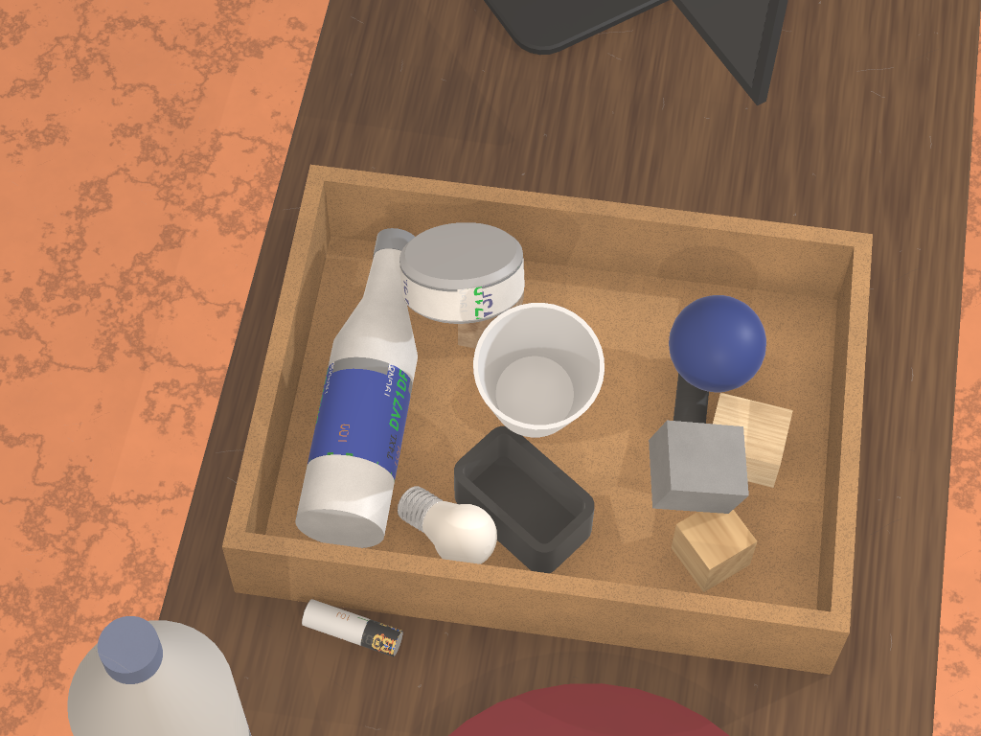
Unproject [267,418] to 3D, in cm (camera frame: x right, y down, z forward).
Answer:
(-14.7, 3.3, 128.6)

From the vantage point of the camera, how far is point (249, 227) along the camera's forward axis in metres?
2.44

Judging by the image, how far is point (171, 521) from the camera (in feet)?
7.35

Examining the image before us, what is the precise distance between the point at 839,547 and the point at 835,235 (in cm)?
23.9

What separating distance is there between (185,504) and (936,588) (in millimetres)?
1145

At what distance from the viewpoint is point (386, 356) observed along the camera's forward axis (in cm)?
132.6

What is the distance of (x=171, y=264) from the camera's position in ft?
7.91

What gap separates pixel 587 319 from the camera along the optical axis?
1.41 metres

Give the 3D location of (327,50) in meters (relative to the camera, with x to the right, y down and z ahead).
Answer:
(-0.129, -0.250, 1.529)

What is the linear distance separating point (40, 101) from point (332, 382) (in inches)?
53.02

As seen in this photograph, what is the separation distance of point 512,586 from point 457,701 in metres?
0.10

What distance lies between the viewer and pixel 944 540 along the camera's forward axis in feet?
4.36

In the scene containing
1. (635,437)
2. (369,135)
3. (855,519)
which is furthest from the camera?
(369,135)

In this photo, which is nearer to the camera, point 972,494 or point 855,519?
point 855,519

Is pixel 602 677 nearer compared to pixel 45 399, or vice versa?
pixel 602 677

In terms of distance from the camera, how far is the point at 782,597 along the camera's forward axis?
1304mm

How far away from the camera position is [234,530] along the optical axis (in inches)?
49.06
